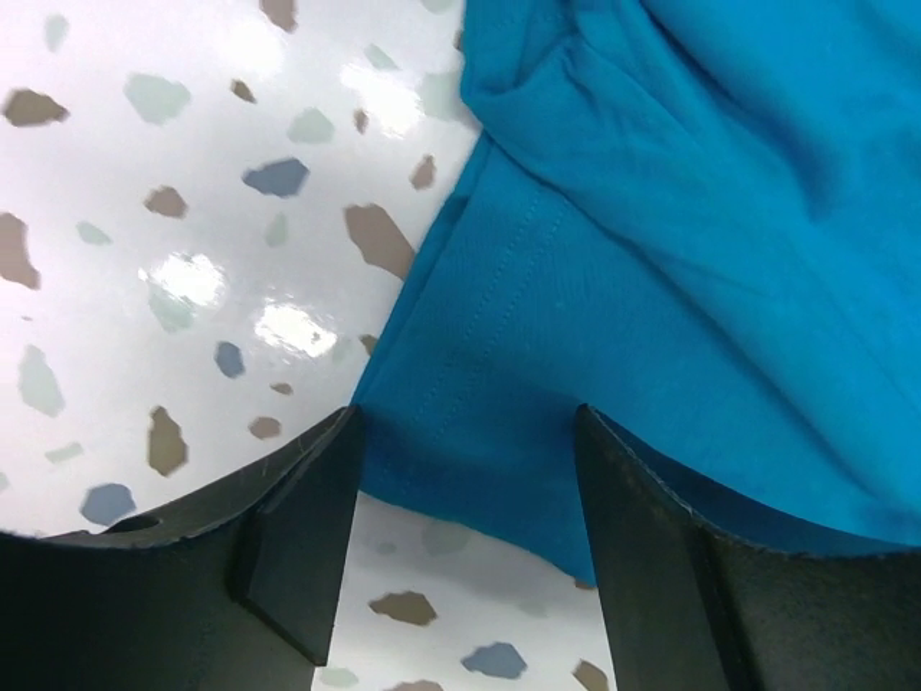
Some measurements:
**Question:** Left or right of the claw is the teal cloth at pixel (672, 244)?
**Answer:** right

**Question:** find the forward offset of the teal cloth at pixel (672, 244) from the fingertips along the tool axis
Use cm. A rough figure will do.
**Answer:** 3 cm

